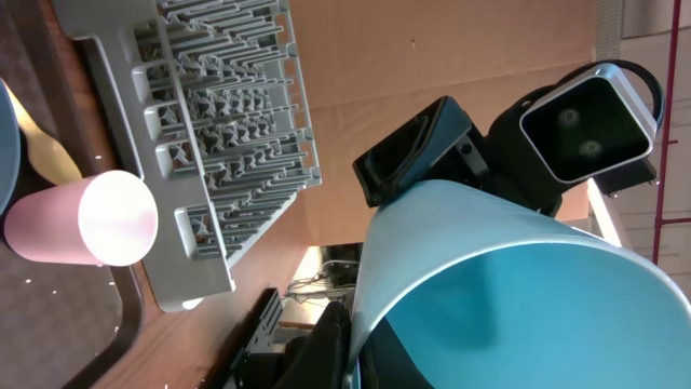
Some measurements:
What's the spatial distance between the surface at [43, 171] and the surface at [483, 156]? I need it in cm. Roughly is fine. The distance is about 35 cm.
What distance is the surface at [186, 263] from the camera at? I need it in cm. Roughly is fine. Roughly 40 cm from the viewpoint.
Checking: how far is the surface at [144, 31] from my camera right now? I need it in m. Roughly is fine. The camera is 0.35 m from the surface at [144, 31].
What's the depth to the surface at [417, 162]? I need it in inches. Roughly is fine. 6 in.
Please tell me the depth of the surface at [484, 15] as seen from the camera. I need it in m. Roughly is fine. It's 0.81 m away.
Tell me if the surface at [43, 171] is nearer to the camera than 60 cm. Yes
